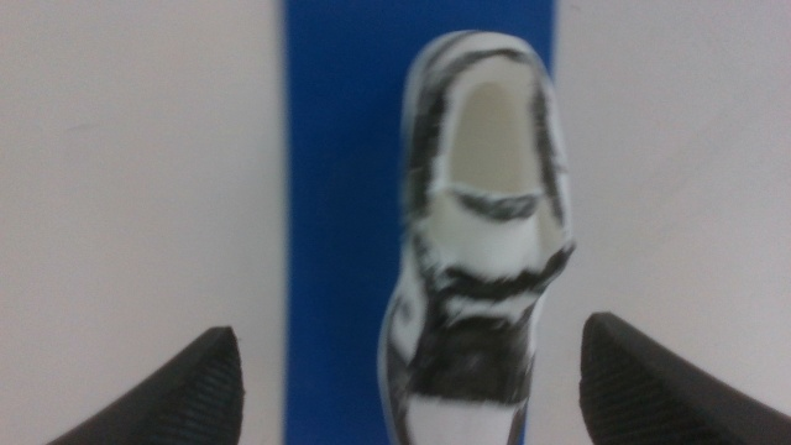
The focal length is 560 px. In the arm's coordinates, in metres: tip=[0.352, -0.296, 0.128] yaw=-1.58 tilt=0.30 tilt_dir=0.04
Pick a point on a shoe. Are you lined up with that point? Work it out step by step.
Shoe: at (481, 258)
Where the gripper would land: (412, 323)
Gap right in the image ≈ 0.019 m
Gap up in the image ≈ 0.019 m
Image right, in the arm's axes = (cos(yaw), sin(yaw)) = (cos(-1.58), sin(-1.58)) = (-0.009, -1.000)
Image up, in the arm's axes = (-sin(yaw), cos(yaw)) = (1.000, -0.009)
Move = gap right · image right + gap up · image up = 0.019 · (-0.009, -1.000) + 0.019 · (1.000, -0.009) = (0.019, -0.019) m
Goal = tip + move = (0.352, -0.296) + (0.019, -0.019) = (0.371, -0.315) m
Length of the move = √(0.019² + (-0.019)²) = 0.027 m
Lined up (within 0.02 m)? 0.027 ≥ 0.02, so no
